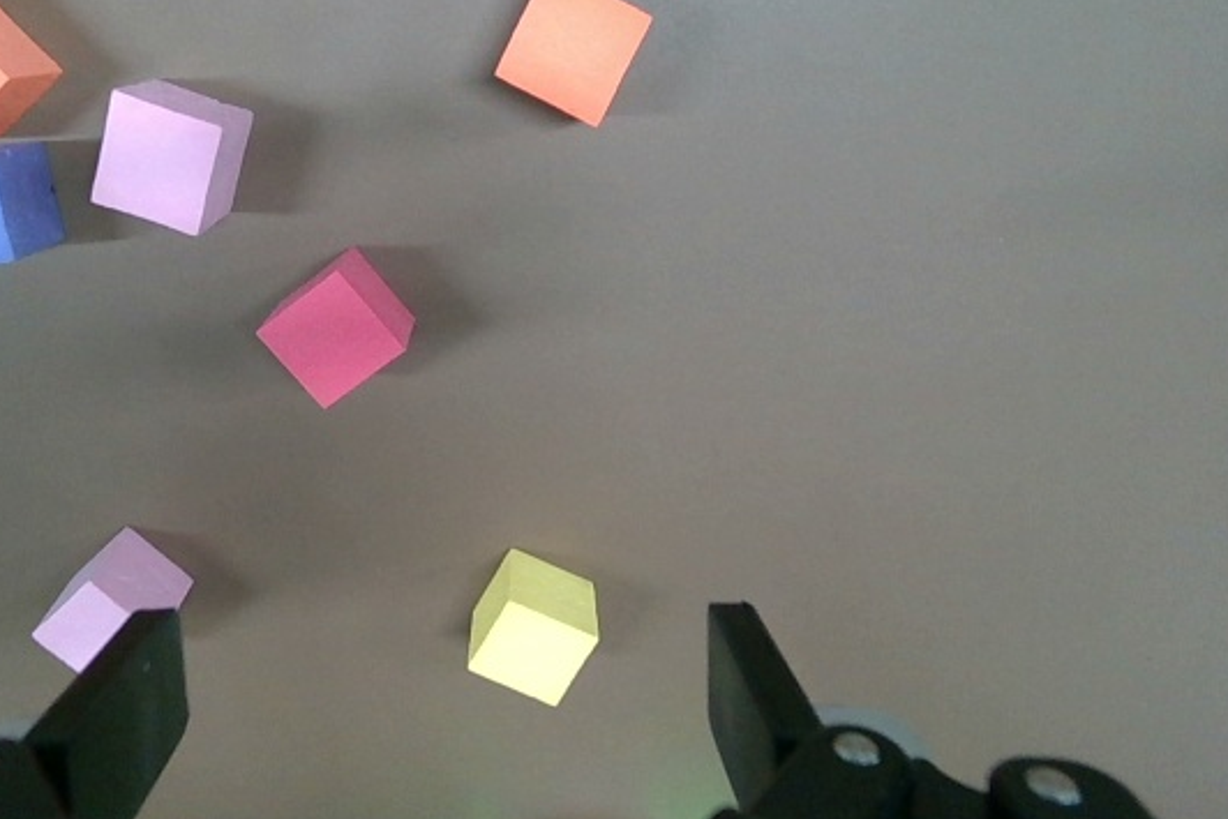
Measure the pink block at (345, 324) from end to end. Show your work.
True size ≈ 7.3 cm
Opposite edges: (289, 370), (389, 288)
Apparent size = √((389 - 289)² + (370 - 288)²) = 129 px
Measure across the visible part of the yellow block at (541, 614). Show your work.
True size ≈ 7.8 cm
Opposite edges: (510, 686), (560, 571)
Apparent size = √((560 - 510)² + (686 - 571)²) = 125 px
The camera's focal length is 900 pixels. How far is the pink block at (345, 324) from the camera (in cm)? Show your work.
Distance = focal length · true size / apparent size = 900 · 7.3 / 129 = 50.9 cm
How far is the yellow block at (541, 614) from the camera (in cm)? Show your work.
Distance = focal length · true size / apparent size = 900 · 7.8 / 125 = 56.2 cm
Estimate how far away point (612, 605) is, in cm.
61.7
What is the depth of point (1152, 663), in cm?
62.4
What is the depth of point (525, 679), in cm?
56.9
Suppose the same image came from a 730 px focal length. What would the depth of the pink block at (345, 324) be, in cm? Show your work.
Distance = focal length · true size / apparent size = 730 · 7.3 / 129 = 41.3 cm
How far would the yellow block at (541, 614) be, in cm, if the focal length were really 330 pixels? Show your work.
Distance = focal length · true size / apparent size = 330 · 7.8 / 125 = 20.6 cm
